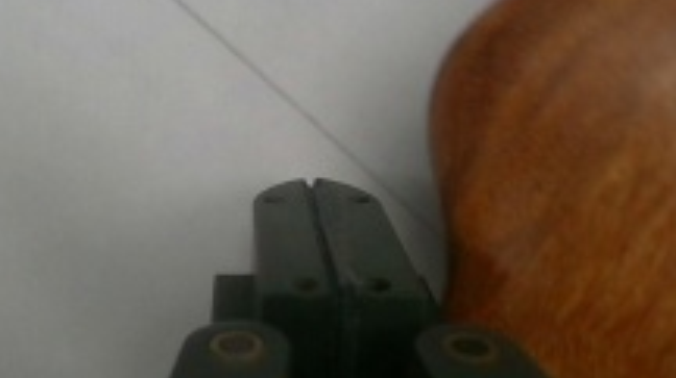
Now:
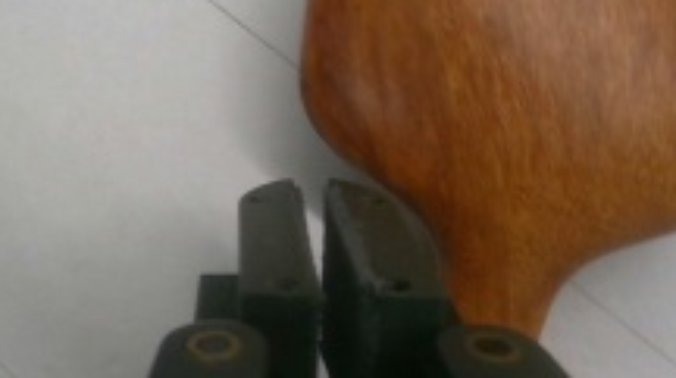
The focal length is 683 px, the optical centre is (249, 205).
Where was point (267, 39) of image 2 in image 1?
[368, 161]
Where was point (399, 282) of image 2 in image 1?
on the gripper
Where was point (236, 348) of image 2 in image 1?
on the gripper
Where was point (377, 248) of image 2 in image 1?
on the gripper
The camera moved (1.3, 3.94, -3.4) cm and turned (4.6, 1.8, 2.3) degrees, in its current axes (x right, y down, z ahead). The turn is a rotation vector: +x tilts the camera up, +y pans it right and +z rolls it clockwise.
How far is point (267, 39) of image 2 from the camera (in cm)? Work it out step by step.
Same point in image 1: (368, 161)
Lens distortion: small
With the camera's turn undone = (368, 161) rotated by (-4.6, -1.8, -2.3) degrees = (345, 212)
Parallax in y = 212 - 39 = 173 px
Pixels from centre = 212 - 205 = 7 px
Depth = (focal length * move down - pixels from centre * move ahead) / parallax = (683 * 3.94 - 7 * (-3.4)) / 173 = (2691.02 - (-23.8)) / 173 = 2714.82 / 173 = 15.7 cm
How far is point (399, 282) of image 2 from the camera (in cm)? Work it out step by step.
Same point in image 1: it moves with the camera, so can't triangulate
Depth ~ 7.7 cm
